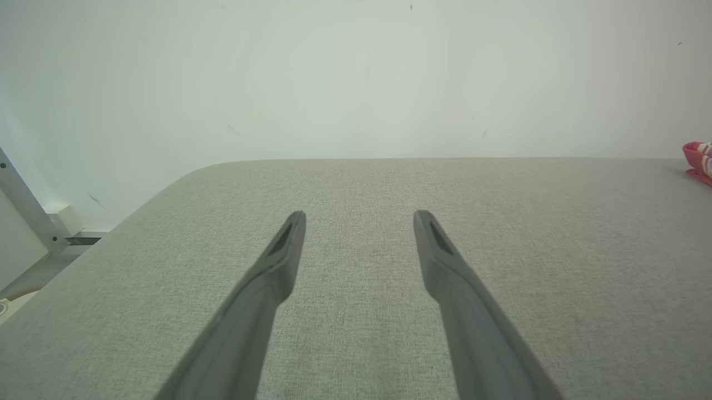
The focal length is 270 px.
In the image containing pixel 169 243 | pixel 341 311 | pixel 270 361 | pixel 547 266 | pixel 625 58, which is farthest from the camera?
pixel 625 58

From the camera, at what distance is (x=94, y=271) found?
267 millimetres

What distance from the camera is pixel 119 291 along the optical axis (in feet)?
0.783

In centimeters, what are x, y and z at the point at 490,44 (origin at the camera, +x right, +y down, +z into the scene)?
(27.0, -34.1, 53.5)

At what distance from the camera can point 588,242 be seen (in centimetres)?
26.1

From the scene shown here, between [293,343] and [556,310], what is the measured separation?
0.204 meters

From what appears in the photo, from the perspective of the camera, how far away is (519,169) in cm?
41.9

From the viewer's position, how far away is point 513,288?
22.1cm

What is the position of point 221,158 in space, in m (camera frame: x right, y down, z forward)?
(-0.345, -0.134, 0.670)

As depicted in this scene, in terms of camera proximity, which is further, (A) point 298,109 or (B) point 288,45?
(A) point 298,109

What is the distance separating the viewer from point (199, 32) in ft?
1.755

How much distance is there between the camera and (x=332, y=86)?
1.913 ft

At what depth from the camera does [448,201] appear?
12.97 inches

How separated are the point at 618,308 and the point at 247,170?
0.492 m

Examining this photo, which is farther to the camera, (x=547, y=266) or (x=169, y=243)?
(x=169, y=243)

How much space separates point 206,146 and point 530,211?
27.25 inches

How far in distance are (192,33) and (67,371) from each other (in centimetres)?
62.0

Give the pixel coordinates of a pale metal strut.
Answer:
(23, 205)
